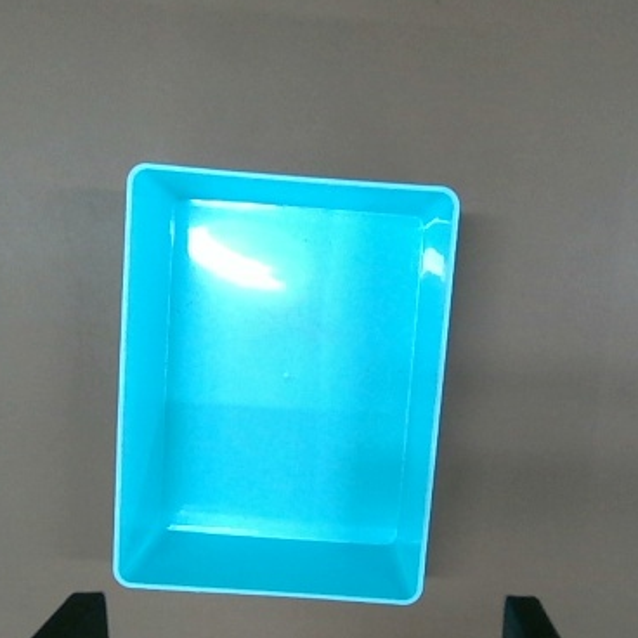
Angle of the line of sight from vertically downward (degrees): 2 degrees
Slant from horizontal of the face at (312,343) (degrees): 0 degrees
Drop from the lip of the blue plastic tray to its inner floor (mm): 96 mm
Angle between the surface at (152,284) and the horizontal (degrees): 86 degrees
